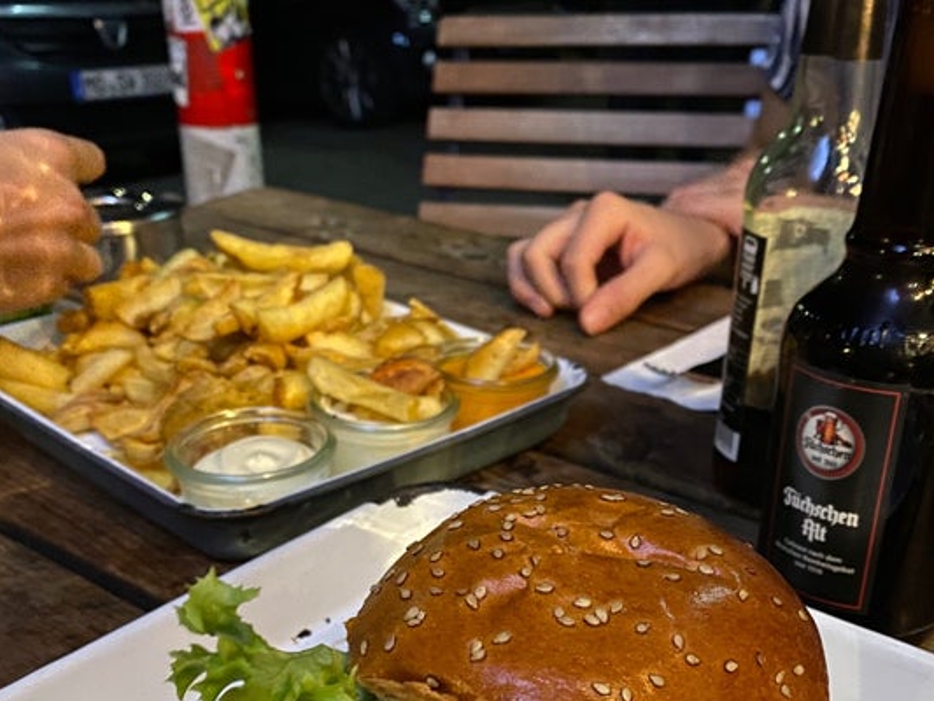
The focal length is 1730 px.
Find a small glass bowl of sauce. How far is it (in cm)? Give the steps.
Position in the image: (249, 456)
Edge pixels: (169, 468), (333, 444)
Apparent size = sqrt((333 - 169)^2 + (468 - 444)^2) = 166 px
Actual size ≈ 5.9 cm
Distance = focal length * actual size / apparent size = 1730 * 5.9 / 166 = 61.5 cm
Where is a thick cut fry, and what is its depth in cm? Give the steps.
Position in the image: (284, 253)
Edge pixels: (216, 246), (349, 260)
Apparent size = sqrt((349 - 216)^2 + (260 - 246)^2) = 134 px
Actual size ≈ 5.9 cm
Distance = focal length * actual size / apparent size = 1730 * 5.9 / 134 = 76.2 cm
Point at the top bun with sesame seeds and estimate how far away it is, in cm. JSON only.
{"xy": [596, 654], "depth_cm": 43.2}
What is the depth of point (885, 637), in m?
0.528
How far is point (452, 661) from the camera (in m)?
0.435
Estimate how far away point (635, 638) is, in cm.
43.6
